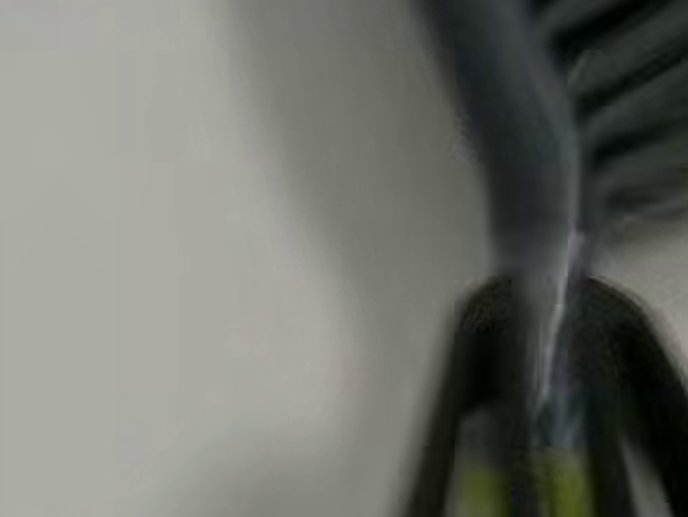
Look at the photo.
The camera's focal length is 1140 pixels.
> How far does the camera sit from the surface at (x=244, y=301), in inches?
Looks like 7.7 inches.
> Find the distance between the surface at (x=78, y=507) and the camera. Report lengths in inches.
Looks like 7.5 inches.
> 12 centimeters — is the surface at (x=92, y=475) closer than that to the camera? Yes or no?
no
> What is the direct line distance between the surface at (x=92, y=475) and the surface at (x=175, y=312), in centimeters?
I get 3.0 centimeters.
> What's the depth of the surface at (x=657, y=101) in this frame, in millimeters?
It's roughly 147 millimeters from the lens.
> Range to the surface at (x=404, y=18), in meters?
I'd say 0.208 meters.
